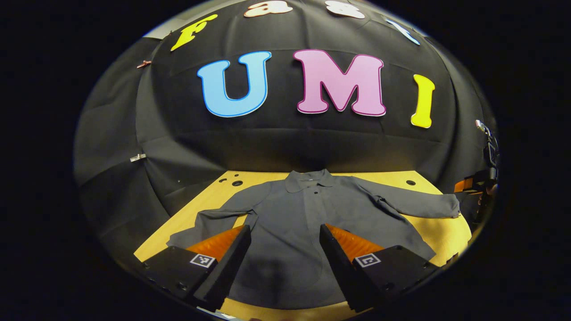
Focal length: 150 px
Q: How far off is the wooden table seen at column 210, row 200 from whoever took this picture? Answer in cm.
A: About 51.0 cm.
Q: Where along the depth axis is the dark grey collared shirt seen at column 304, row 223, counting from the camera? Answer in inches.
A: I'd say 14.5 in.
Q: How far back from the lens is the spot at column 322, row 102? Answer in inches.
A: Estimated at 18.4 in.
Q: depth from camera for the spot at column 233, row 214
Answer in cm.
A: Somewhere near 40.5 cm.
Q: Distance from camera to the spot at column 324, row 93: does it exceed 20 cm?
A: Yep.
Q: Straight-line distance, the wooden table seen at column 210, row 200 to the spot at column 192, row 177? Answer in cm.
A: approx 32.7 cm
